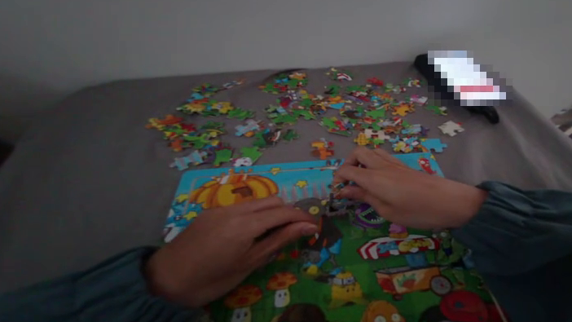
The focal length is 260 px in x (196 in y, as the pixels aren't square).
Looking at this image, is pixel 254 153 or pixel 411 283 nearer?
pixel 411 283

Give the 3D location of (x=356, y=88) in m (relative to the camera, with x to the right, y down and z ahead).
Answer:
(0.111, -0.159, 0.405)

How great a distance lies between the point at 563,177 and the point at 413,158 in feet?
0.63

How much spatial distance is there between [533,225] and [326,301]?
181 mm

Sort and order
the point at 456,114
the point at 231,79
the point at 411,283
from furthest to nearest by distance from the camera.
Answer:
the point at 231,79 → the point at 456,114 → the point at 411,283

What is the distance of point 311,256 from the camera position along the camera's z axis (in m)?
0.26

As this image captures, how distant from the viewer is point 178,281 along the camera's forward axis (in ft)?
0.64

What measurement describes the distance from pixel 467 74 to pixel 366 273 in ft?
1.40

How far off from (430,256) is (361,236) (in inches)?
2.75

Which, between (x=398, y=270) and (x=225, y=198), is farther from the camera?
(x=225, y=198)

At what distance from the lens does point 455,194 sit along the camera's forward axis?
18.3 cm

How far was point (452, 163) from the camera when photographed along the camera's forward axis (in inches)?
11.55

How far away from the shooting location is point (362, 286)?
23.3cm

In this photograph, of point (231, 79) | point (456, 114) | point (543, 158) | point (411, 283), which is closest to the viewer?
point (411, 283)

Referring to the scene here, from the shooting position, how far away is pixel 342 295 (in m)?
0.23

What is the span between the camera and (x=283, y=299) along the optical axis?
0.24m

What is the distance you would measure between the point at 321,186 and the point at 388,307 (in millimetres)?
156

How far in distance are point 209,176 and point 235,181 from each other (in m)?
0.03

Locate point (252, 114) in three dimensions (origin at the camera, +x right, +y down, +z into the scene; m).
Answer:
(-0.046, -0.088, 0.392)

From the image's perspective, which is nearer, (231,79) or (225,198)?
(225,198)

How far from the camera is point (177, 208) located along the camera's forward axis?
315 millimetres

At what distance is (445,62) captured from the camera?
0.37m

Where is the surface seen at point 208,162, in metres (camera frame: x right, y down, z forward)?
(-0.088, 0.001, 0.353)
